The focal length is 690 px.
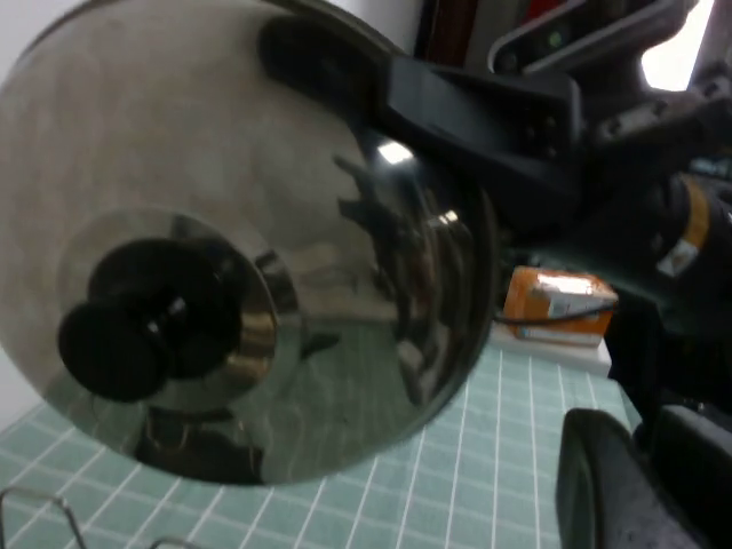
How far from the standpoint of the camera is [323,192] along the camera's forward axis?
204mm

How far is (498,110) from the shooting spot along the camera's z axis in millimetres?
231

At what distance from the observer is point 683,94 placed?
0.739 feet

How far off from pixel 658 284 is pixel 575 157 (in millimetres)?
97

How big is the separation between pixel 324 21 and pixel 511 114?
69 mm

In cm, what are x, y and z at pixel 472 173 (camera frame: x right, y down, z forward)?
(3.4, -3.4, 21.4)

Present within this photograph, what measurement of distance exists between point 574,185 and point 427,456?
59.7cm

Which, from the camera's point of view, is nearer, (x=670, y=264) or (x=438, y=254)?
(x=438, y=254)

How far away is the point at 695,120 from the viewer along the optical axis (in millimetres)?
218

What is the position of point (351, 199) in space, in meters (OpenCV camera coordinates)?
(-0.003, -0.025, 0.203)

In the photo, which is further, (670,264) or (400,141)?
(670,264)

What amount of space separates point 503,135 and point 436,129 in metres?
0.030

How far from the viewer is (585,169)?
0.236 meters

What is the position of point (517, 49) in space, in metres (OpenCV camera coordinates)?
(0.060, -0.091, 0.269)

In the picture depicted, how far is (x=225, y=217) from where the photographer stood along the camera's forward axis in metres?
0.205

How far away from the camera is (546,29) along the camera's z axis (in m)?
0.270

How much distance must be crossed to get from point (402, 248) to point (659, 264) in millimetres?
138

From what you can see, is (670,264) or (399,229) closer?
(399,229)

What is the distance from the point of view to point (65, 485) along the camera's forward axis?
62.3 centimetres

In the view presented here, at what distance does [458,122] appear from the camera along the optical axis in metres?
0.213

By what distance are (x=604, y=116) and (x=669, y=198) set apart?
0.068 metres
